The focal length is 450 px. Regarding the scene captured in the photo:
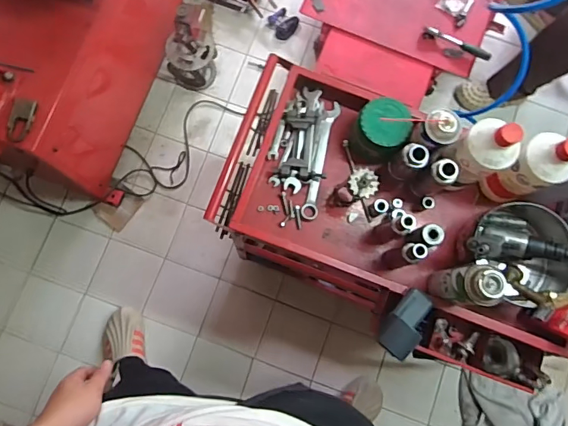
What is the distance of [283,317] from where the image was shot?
1.547 metres

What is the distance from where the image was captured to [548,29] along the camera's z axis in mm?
1432

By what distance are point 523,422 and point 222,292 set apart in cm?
108.9

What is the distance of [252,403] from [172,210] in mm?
1144

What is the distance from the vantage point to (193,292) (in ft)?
5.023

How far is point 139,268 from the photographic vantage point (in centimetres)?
153.5

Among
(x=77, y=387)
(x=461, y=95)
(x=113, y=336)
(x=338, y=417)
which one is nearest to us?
(x=338, y=417)

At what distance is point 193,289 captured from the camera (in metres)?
1.533

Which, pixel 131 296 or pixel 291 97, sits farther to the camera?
pixel 131 296

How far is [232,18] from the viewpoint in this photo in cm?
173.5

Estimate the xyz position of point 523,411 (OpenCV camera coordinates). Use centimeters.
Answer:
(79.9, 66.4, 155.2)

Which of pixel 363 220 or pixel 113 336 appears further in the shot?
pixel 113 336

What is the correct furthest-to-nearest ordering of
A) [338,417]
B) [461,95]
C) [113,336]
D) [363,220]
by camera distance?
[461,95]
[113,336]
[363,220]
[338,417]

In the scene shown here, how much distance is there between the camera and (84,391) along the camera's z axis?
0.602 m

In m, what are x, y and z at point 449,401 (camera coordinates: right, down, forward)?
(0.561, 0.641, 1.560)

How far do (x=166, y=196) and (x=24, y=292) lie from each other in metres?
0.574

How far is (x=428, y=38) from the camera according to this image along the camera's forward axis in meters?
1.562

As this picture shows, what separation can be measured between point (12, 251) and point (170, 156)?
635 mm

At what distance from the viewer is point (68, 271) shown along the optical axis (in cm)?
150.6

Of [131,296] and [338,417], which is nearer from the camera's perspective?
[338,417]

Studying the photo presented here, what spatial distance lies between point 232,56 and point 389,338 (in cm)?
127.3

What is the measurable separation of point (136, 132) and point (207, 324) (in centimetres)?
73.5

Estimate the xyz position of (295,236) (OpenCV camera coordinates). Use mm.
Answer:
(22, 47, 899)
